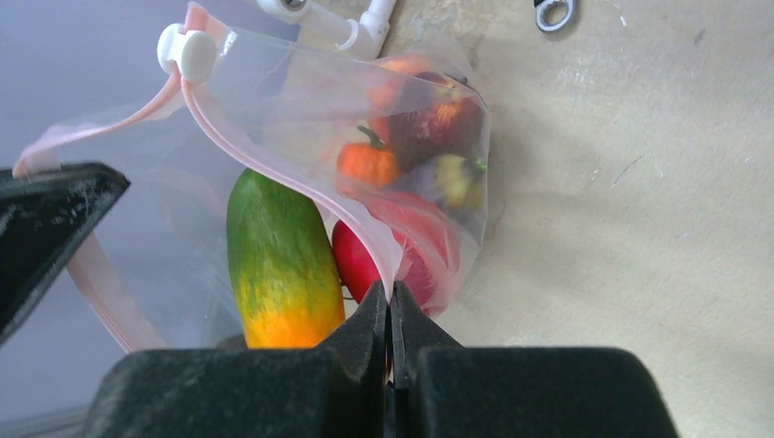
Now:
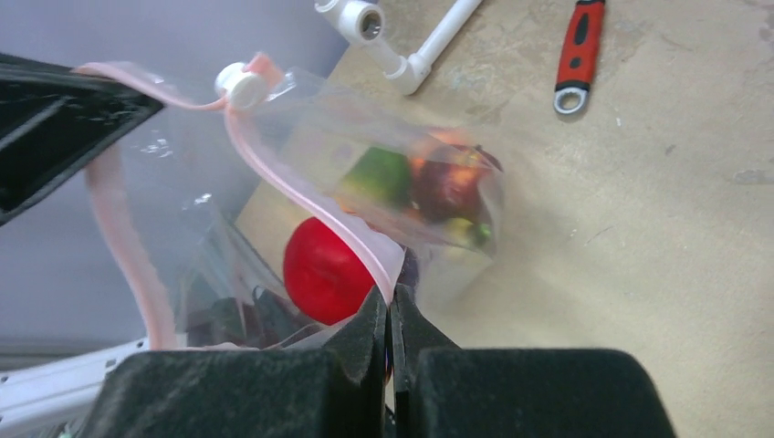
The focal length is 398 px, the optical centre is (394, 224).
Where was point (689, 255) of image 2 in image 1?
[755, 169]
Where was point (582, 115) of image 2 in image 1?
[575, 26]
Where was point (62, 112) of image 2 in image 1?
moved
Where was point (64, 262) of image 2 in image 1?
[79, 329]
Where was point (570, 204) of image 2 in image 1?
[584, 141]
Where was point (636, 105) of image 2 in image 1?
out of view
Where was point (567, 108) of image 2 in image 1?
[554, 22]
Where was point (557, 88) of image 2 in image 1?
[536, 3]
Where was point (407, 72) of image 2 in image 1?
[362, 35]
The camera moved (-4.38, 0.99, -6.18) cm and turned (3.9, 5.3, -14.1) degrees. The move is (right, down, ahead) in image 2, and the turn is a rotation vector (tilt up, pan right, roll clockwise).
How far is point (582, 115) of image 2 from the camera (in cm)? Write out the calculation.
Match in image 1: (575, 26)
Lens distortion: small
With the camera's turn undone = (575, 26) rotated by (-3.9, -5.3, 14.1) degrees = (565, 107)
Parallax in x = 565 - 582 = -17 px
Pixels from centre = 565 - 394 = 171 px
Depth = (focal length × move right - pixels from centre × move ahead) / parallax = (398 × (-4.38) - 171 × (-6.18)) / (-17) = (-1743.24 - (-1056.78)) / (-17) = -686.46 / (-17) = 40.4 cm
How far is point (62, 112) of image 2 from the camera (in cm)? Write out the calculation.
Match in image 1: it moved, so can't triangulate
Depth by eye ≈ 16.7 cm
